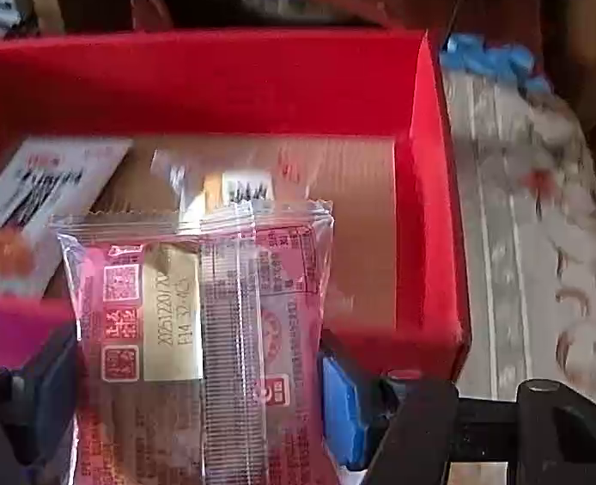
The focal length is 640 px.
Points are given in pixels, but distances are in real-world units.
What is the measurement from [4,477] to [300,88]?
0.310 meters

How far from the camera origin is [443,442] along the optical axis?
81 mm

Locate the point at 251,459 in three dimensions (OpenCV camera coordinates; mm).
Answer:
(-8, 41, 117)

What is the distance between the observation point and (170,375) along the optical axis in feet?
0.397

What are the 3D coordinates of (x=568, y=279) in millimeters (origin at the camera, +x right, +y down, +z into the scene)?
(137, 20, 303)

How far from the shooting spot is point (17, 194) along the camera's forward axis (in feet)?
1.062

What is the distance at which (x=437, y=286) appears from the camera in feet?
0.817

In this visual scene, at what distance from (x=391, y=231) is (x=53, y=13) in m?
0.281

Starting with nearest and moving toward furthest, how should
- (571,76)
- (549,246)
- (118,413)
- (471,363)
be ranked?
(118,413) → (471,363) → (549,246) → (571,76)

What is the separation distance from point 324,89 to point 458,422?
0.924ft

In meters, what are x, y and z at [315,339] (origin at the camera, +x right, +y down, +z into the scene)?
(0.004, 0.019, 0.126)

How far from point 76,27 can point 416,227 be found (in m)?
0.288

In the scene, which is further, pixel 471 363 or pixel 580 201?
pixel 580 201

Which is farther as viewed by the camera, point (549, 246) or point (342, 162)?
point (342, 162)

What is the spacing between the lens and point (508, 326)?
0.292 m

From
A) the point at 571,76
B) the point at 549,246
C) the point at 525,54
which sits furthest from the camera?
the point at 571,76

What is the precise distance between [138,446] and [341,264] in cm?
20.5

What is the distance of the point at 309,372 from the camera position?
124 millimetres

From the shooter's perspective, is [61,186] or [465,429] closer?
[465,429]

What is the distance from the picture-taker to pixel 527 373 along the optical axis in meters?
0.276

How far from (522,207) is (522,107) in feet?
0.251

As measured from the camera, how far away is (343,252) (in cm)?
31.8

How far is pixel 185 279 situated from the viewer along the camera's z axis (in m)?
0.127
